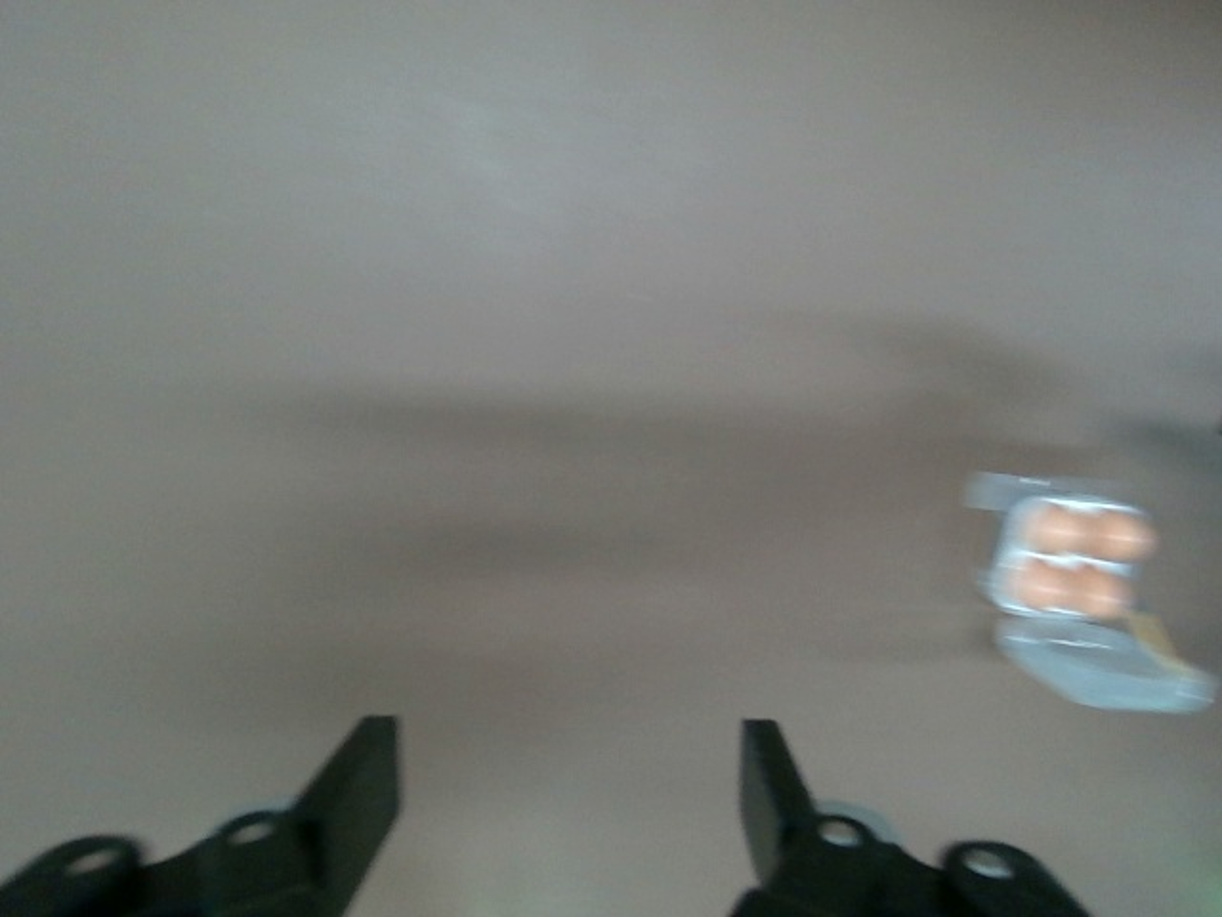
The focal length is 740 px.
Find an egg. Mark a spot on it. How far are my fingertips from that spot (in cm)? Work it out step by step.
Where the fingertips would meet: pixel (570, 746), depth ~ 16.4 cm
Egg: pixel (1054, 530), depth ~ 57.9 cm
Ahead = object depth - fingertip depth = 57.9 - 16.4 = 41.5 cm
Right of the fingertips ~ 35.5 cm
Down from the fingertips ~ -1.2 cm
Total distance = sqrt(ahead**2 + right**2 + down**2) = sqrt(41.5**2 + 35.5**2 + (-1.2)**2) = 54.6 cm
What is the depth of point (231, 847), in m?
0.106
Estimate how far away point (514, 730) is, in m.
0.599
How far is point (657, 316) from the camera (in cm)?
53.1
